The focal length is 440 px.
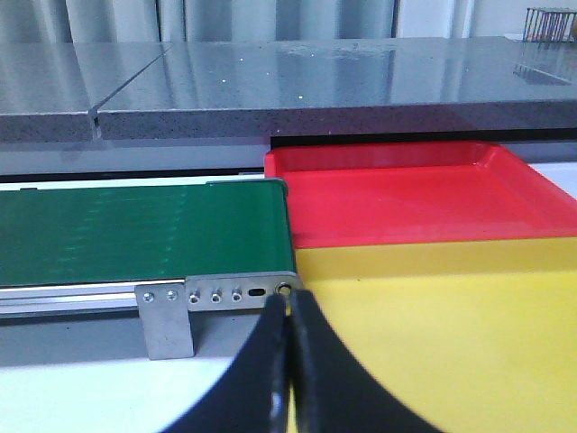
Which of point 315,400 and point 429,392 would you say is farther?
point 429,392

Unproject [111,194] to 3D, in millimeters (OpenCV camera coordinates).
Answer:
(-163, -11, 417)

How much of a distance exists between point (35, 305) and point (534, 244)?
1.341ft

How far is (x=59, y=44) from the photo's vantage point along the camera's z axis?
108.3 cm

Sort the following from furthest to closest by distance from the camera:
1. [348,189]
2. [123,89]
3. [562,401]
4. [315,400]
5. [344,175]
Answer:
1. [123,89]
2. [344,175]
3. [348,189]
4. [562,401]
5. [315,400]

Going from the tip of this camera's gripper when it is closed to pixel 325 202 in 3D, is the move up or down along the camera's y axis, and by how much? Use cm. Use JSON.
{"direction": "up", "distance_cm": 3.6}

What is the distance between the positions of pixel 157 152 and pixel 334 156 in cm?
24.3

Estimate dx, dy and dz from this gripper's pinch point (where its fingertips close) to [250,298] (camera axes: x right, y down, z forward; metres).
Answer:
(-0.028, 0.032, 0.192)

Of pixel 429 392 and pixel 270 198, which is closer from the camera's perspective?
pixel 429 392

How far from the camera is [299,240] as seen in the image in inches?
16.25

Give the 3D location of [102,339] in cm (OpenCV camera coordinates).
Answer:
(-14.4, 10.5, 35.2)

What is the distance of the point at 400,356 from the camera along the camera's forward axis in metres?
0.33

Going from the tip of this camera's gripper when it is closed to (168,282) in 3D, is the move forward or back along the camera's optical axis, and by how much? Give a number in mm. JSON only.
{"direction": "forward", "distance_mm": 186}

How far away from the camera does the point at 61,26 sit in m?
1.13

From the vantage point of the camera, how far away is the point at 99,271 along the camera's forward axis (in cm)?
31.2

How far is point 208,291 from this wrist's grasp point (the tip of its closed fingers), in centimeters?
19.9

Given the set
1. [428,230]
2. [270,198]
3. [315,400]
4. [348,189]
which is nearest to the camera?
[315,400]

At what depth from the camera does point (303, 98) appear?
613 millimetres

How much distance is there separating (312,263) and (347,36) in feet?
3.21

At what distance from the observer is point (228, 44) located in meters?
1.06

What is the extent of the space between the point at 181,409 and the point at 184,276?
3.39 inches

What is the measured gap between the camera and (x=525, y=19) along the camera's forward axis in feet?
3.88

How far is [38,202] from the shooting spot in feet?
1.33

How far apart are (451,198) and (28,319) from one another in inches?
18.15

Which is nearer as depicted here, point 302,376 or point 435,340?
point 302,376

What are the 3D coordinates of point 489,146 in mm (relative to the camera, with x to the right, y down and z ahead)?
(279, -81, 611)

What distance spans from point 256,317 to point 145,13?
981mm
